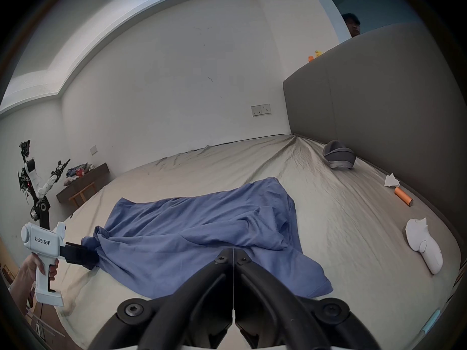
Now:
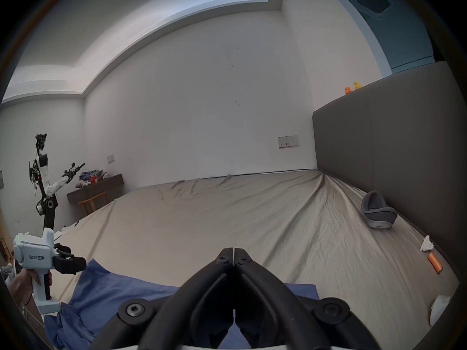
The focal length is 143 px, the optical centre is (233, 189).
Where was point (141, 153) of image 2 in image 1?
[123, 138]
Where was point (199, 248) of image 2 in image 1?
[182, 197]
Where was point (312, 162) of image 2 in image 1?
[286, 127]
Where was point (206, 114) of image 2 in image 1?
[182, 92]
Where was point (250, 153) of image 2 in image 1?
[226, 124]
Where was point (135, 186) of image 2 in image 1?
[121, 171]
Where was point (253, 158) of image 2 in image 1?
[229, 128]
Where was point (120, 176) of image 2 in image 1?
[104, 165]
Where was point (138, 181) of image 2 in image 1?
[123, 166]
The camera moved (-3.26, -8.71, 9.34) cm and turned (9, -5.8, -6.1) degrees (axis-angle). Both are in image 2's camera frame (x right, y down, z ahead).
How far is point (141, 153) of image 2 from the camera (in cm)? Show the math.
Match in image 1: (123, 138)
Lens distortion: too large to triangulate
Depth by eye ≈ 138.6 cm
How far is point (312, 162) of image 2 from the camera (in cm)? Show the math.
Match in image 1: (286, 127)
Lens distortion: too large to triangulate
Depth by eye ≈ 114.2 cm
